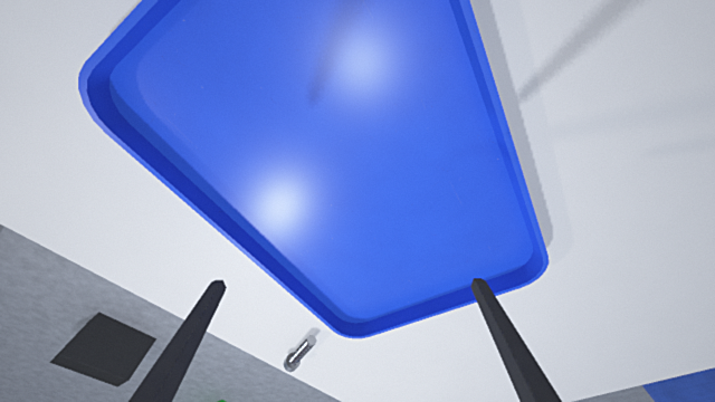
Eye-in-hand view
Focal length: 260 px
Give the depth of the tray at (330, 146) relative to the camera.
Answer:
0.146 meters.
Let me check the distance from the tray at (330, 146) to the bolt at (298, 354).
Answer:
0.210 meters.
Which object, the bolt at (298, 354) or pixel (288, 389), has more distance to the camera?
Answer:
Pixel (288, 389).
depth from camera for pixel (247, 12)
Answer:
0.113 meters.
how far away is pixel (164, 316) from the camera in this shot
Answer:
1.698 meters.
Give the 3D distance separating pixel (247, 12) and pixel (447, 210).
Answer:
0.148 meters.
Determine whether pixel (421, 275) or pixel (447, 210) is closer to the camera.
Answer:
Pixel (447, 210).
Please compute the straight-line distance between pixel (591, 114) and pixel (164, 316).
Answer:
2.229 meters.
